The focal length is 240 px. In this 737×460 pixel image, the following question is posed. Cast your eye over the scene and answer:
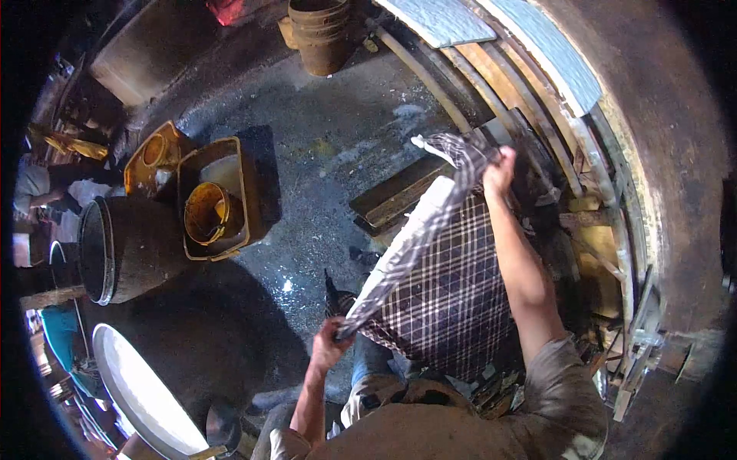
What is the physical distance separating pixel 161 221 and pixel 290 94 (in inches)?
43.78

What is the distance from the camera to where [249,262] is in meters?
1.188

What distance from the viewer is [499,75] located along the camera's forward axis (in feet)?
3.423

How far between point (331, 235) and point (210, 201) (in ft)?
2.194

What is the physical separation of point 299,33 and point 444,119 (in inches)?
39.33

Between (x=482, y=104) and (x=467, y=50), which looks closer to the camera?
(x=467, y=50)

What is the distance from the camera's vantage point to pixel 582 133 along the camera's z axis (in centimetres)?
52.4

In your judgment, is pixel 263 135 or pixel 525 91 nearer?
pixel 525 91

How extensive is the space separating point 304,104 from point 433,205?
3.604ft

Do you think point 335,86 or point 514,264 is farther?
point 335,86

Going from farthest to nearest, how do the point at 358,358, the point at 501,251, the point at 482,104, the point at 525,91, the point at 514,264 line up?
1. the point at 482,104
2. the point at 525,91
3. the point at 358,358
4. the point at 501,251
5. the point at 514,264

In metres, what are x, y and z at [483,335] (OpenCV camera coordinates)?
(0.342, 0.328, 0.651)

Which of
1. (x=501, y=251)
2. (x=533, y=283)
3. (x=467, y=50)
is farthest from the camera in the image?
(x=467, y=50)

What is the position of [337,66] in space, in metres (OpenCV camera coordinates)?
(-0.257, -1.076, 1.242)

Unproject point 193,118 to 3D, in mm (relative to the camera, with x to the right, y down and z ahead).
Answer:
(-1238, -775, 1099)

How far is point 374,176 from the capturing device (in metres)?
1.280

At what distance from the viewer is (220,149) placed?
107.8cm

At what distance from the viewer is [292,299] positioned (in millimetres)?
1219

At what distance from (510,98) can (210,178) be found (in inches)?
72.74

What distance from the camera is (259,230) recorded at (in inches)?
47.61

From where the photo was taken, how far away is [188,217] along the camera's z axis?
0.826 m

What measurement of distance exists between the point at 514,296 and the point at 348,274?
3.301 feet

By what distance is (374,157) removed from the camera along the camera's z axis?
1.281 metres
